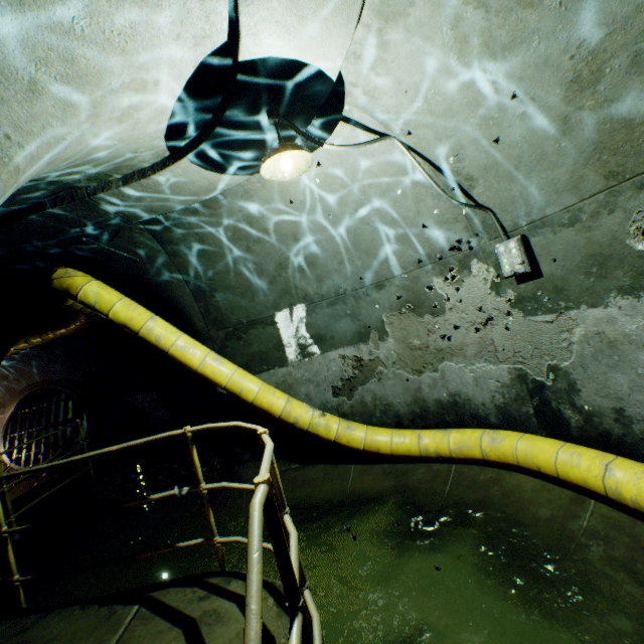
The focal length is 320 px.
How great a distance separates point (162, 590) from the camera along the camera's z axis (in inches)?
106

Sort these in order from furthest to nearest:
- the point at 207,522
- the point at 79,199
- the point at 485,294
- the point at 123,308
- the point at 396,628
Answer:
the point at 207,522 > the point at 123,308 > the point at 485,294 > the point at 79,199 > the point at 396,628

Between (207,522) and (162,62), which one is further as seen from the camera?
(207,522)

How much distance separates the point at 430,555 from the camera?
11.8 feet

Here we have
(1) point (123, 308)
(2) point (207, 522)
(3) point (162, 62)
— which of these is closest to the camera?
(3) point (162, 62)

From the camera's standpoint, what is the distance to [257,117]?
2.89 metres

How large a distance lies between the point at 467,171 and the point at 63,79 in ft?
11.2

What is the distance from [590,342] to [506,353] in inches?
37.3

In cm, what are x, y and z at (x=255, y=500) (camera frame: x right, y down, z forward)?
(-23, 62, 113)

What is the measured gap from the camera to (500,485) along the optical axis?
3.97m

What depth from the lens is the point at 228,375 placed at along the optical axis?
4930mm

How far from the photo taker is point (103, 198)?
3490 mm

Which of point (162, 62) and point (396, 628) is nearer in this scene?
point (162, 62)

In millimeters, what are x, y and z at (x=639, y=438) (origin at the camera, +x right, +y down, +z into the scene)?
(2956, 1082, 2998)

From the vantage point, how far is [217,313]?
5844 millimetres

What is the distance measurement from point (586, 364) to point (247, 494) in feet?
17.2

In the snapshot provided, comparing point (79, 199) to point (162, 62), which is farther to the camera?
point (79, 199)

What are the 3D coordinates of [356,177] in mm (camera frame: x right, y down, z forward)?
(438, -1822, 4062)

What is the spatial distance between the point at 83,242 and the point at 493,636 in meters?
6.29

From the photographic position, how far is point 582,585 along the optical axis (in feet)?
8.72

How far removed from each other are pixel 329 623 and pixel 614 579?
97.8 inches

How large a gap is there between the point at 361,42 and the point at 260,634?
3459 millimetres

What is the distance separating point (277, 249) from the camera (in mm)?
5219
